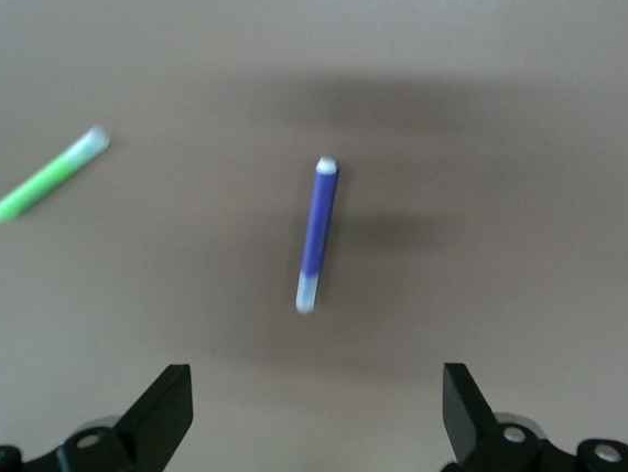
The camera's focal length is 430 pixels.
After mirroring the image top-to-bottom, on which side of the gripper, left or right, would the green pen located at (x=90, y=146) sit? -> Left
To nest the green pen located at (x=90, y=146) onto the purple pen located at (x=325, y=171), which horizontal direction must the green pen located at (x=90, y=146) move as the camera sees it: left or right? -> Right
